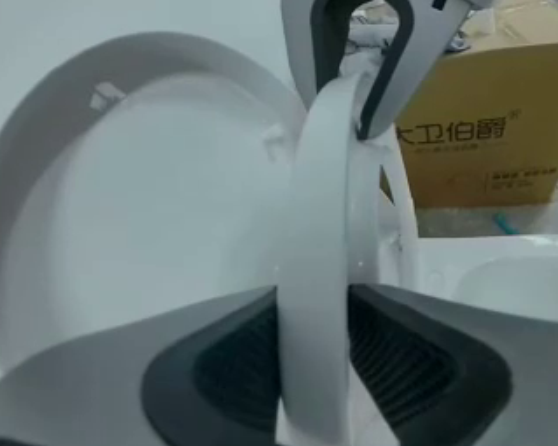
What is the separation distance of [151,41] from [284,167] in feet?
0.619

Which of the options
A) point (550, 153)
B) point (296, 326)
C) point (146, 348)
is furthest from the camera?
point (550, 153)

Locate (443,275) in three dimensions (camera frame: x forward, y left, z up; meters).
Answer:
(0.446, -0.302, -0.111)

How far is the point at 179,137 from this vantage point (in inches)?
8.13

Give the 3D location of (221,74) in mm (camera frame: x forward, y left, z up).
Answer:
(226, 60, 139)

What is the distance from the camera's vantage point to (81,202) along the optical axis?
0.151 m

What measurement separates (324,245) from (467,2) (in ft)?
0.442

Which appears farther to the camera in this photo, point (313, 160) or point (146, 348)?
point (313, 160)

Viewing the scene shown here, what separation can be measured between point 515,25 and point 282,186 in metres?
0.720

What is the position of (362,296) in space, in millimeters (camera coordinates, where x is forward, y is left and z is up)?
(95, -30, -28)

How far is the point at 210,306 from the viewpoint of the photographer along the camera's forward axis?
9.0 cm

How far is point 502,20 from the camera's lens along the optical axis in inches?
15.84

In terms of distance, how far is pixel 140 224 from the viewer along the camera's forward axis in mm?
183

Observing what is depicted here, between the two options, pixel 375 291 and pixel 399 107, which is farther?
pixel 399 107

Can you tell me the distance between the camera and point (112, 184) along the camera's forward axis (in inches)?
6.59

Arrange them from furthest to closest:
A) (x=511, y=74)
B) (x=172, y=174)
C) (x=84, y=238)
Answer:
(x=511, y=74)
(x=172, y=174)
(x=84, y=238)

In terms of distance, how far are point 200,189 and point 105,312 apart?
11.5 cm

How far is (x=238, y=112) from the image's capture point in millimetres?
251

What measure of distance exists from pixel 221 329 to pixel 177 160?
6.58 inches

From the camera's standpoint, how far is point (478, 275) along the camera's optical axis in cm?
42.9

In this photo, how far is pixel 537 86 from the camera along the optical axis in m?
0.384

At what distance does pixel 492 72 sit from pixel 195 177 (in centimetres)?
65.3

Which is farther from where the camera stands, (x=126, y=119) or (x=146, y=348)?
(x=126, y=119)
